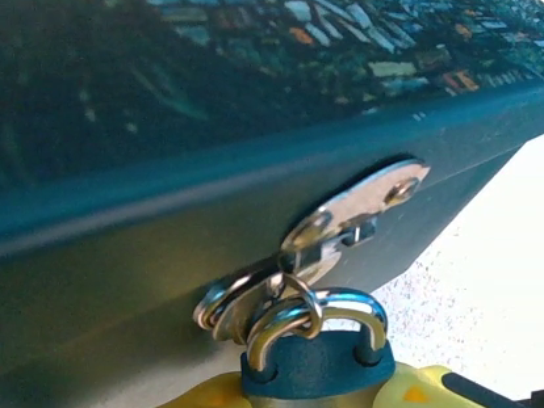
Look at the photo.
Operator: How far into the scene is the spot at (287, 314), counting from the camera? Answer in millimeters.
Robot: That's 75 millimeters.
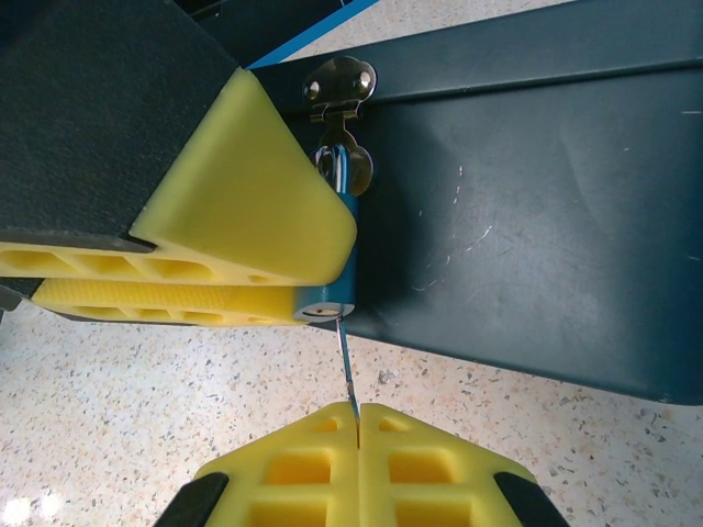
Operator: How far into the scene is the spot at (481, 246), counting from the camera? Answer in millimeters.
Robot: That's 93 millimeters.
